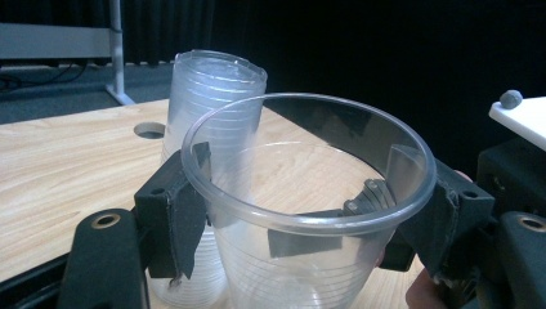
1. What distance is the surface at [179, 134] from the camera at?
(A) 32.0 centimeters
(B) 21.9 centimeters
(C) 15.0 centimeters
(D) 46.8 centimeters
C
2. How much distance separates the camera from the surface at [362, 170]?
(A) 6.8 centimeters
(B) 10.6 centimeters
B
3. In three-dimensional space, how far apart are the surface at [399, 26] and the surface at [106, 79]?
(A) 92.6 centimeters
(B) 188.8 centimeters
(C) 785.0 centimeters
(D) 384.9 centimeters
B
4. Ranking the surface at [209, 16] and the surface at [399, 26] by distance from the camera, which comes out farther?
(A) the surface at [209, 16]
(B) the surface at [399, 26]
A
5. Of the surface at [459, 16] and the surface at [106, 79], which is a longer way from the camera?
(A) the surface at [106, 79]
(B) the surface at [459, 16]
A
